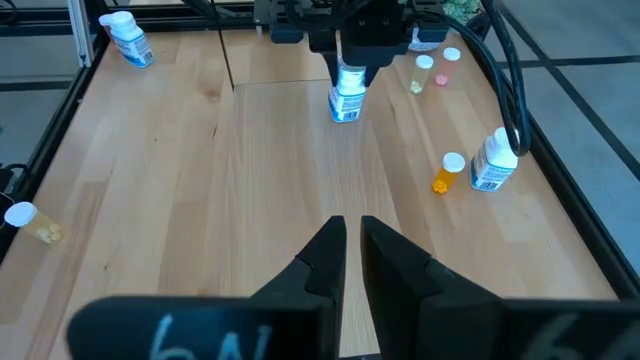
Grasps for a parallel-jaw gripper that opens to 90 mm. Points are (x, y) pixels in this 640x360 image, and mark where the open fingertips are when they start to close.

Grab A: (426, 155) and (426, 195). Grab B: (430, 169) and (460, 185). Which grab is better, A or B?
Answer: B

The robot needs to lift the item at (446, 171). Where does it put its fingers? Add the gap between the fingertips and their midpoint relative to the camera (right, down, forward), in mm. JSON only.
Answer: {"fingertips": [[429, 167], [462, 184]], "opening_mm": 47, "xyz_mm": [169, -3, 426]}

